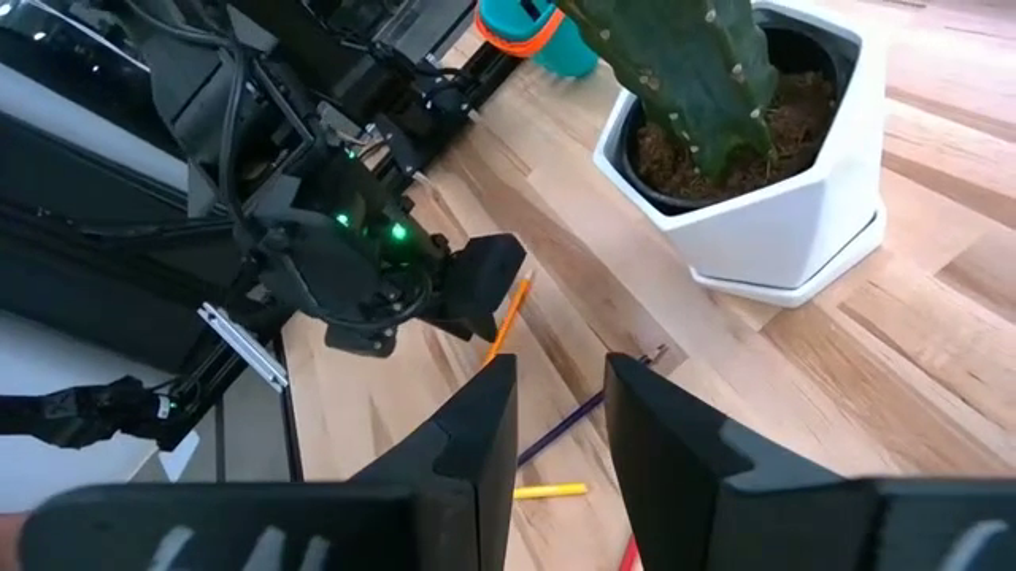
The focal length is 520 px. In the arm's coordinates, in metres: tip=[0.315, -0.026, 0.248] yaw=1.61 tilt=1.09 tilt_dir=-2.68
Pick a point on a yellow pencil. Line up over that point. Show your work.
Yellow pencil: pixel (534, 492)
Going straight down, the gripper lands at: (822, 527)
Error right in the image ≈ -0.187 m
Error up in the image ≈ 0.040 m
Image right, in the arm's axes = (cos(yaw), sin(yaw)) = (cos(1.61), sin(1.61)) = (-0.039, 0.999)
Image up, in the arm's axes = (-sin(yaw), cos(yaw)) = (-0.999, -0.039)
Move = error right × image right + error up × image up = -0.187 × (-0.039, 0.999) + 0.040 × (-0.999, -0.039) = (-0.033, -0.188) m
Target = tip + move = (0.315, -0.026) + (-0.033, -0.188) = (0.282, -0.214) m
Distance to move = √((-0.033)² + (-0.188)²) = 0.191 m
Lined up before the move (within 0.02 m)? 0.191 ≥ 0.02, so no
